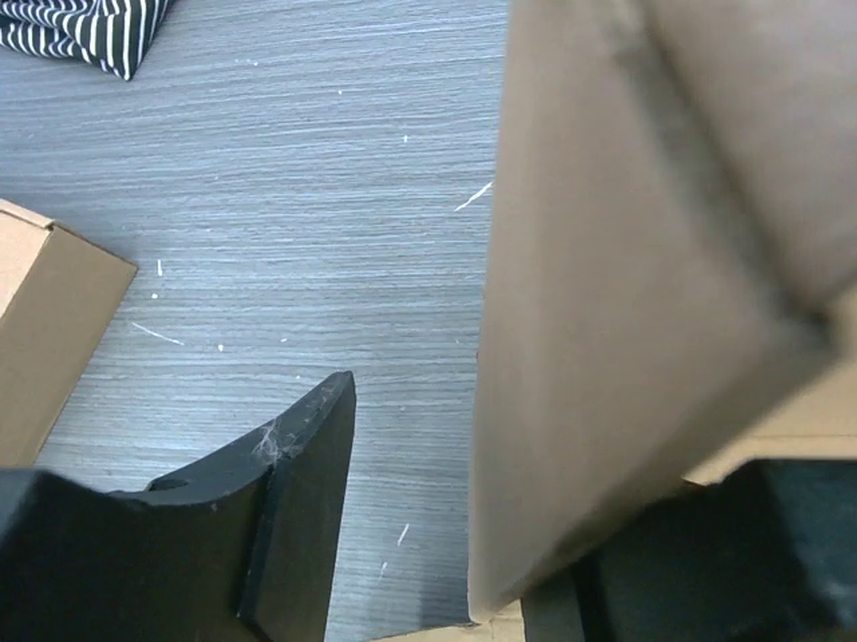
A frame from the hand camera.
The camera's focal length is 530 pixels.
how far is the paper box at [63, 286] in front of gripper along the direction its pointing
9.9 centimeters
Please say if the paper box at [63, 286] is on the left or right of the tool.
left
